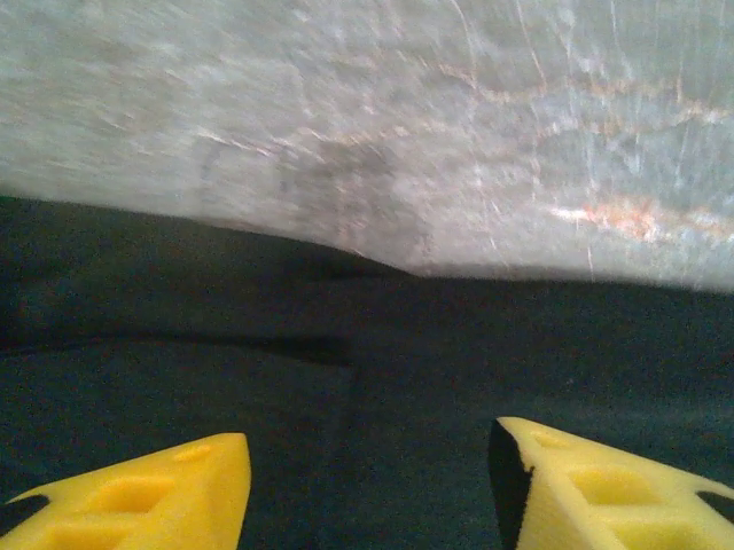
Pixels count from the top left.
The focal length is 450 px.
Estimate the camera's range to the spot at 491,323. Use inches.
4.9 inches

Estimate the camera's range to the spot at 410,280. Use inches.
4.8 inches

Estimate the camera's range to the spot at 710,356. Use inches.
5.0 inches

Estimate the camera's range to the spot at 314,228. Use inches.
4.7 inches

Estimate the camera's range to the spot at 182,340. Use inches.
4.8 inches

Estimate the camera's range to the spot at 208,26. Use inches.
4.3 inches

